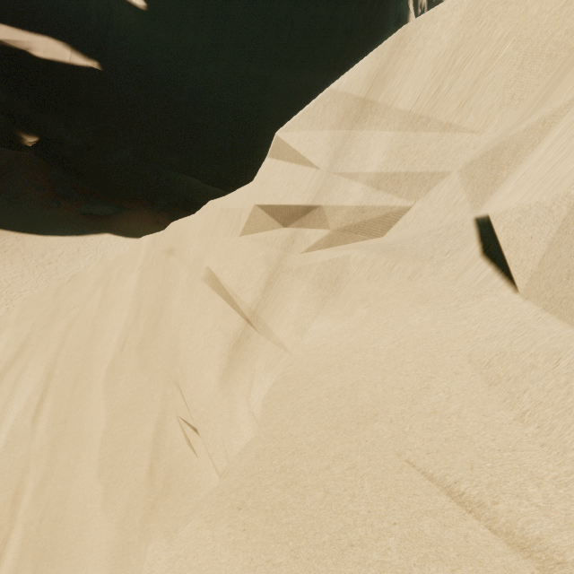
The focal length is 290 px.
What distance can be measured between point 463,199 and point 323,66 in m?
35.1

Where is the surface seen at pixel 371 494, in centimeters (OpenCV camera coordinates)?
(40, 98, 136)

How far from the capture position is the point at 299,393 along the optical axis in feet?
7.73

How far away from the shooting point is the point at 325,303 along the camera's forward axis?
318 centimetres

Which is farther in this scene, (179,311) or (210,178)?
(210,178)

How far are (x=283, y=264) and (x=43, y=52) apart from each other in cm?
3083

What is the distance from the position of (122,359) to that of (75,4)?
30.8 meters

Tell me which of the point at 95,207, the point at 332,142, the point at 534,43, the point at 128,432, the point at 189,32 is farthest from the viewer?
the point at 95,207

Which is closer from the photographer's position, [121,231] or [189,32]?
[189,32]

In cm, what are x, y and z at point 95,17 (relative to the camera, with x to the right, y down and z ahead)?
(-1521, -2141, 2280)

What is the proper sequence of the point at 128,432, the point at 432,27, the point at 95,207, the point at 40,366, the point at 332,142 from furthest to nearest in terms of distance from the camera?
the point at 95,207, the point at 40,366, the point at 128,432, the point at 332,142, the point at 432,27

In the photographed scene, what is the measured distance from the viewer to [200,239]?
228 inches

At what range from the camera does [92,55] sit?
23.4 m

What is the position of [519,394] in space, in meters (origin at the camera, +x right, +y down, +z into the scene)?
(1.01, 0.46, 1.24)

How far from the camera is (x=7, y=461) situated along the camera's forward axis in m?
6.31

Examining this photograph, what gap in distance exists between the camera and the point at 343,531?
50.9 inches

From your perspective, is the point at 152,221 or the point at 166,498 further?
the point at 152,221

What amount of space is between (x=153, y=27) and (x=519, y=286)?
1251 inches

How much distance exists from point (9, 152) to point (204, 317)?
4007 centimetres

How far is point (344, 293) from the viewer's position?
9.42 ft

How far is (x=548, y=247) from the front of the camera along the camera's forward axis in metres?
1.44

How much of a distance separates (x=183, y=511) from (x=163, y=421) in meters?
1.86

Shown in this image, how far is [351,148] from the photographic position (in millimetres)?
3207
